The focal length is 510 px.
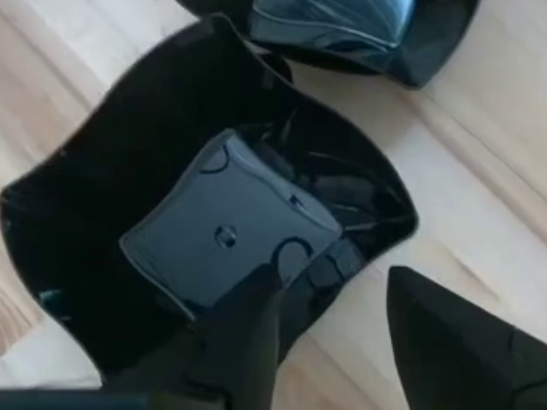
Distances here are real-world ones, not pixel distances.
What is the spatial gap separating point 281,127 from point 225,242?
35 millimetres

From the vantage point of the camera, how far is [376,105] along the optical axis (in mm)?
179

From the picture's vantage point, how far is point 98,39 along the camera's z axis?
0.617ft

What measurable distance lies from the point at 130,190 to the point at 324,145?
5.4 cm

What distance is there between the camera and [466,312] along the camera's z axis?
8.1cm

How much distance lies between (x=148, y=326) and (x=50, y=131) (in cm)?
8.8

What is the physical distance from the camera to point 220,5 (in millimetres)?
157

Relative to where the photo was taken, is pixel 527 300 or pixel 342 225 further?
pixel 527 300

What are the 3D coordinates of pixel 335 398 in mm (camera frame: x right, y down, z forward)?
(20, 63, 165)

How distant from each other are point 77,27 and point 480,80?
0.490 ft

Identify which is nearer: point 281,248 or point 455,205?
point 281,248

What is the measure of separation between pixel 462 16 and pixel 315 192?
0.254 ft

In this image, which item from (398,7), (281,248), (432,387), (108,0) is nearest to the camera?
(432,387)

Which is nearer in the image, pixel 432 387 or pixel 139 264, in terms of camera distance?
pixel 432 387

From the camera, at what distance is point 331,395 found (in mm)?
166

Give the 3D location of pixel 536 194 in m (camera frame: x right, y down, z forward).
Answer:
(0.091, -0.004, 0.172)

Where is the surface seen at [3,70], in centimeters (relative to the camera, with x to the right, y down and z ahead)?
(-9.9, -5.0, 18.8)

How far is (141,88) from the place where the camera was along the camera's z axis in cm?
13.8

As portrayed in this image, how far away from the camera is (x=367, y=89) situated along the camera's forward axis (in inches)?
7.11

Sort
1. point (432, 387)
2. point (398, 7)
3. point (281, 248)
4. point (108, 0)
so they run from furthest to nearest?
point (108, 0) > point (398, 7) > point (281, 248) > point (432, 387)

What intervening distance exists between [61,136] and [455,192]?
5.53 inches

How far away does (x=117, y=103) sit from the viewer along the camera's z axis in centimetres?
13.5

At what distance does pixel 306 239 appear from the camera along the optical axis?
132 mm
